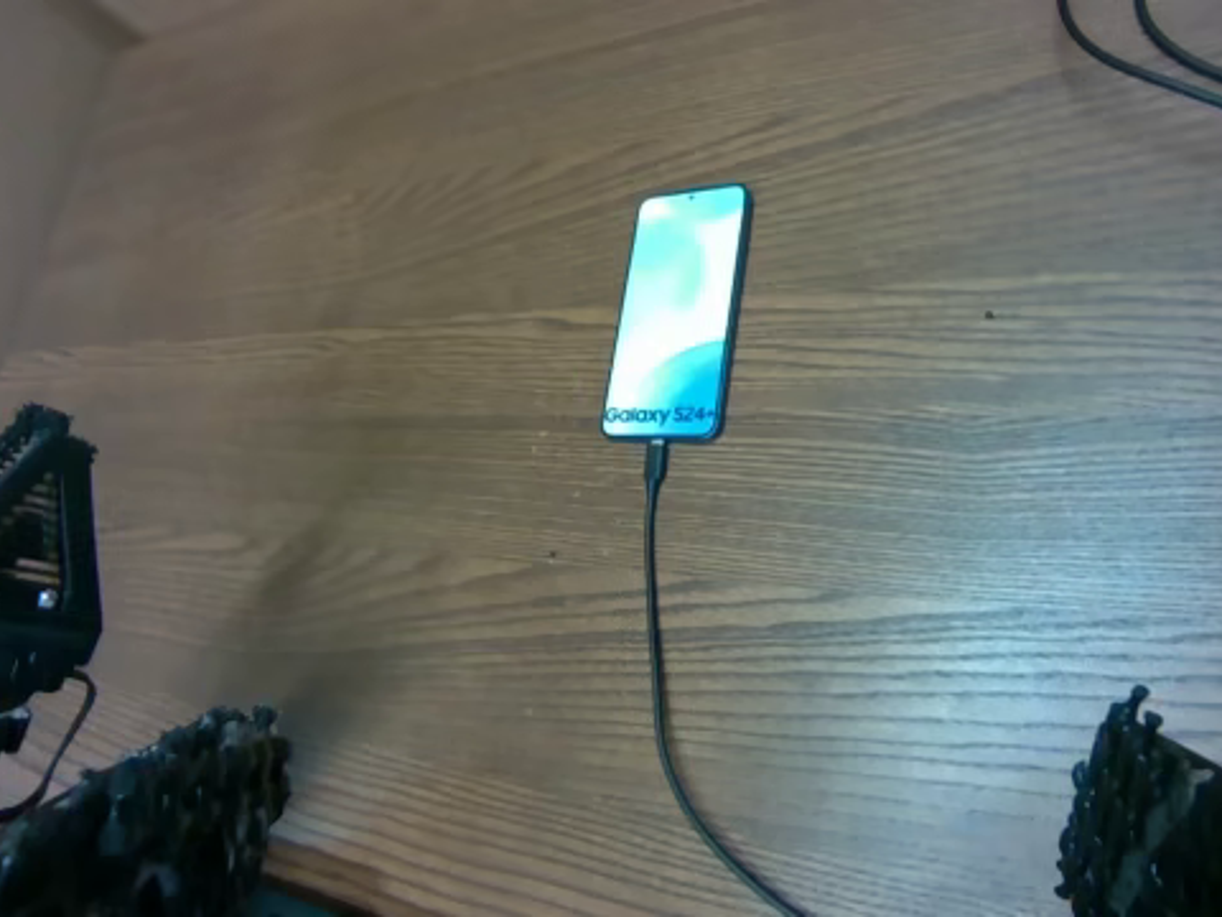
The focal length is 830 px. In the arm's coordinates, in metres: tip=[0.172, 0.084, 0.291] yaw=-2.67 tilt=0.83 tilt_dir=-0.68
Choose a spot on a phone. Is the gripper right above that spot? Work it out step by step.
Phone: at (686, 263)
Where the gripper would land: (972, 729)
Gap right in the image ≈ -0.138 m
Gap up in the image ≈ 0.261 m
Image right, in the arm's axes = (cos(yaw), sin(yaw)) = (cos(-2.67), sin(-2.67)) = (-0.891, -0.454)
Image up, in the arm's axes = (-sin(yaw), cos(yaw)) = (0.454, -0.891)
Move = gap right * image right + gap up * image up = -0.138 * (-0.891, -0.454) + 0.261 * (0.454, -0.891) = (0.241, -0.170) m
Target = tip + move = (0.172, 0.084) + (0.241, -0.170) = (0.413, -0.086) m
Distance to move = sqrt(0.241^2 + (-0.170)^2) = 0.295 m
Lined up (within 0.02 m)? 0.295 >= 0.02, so no
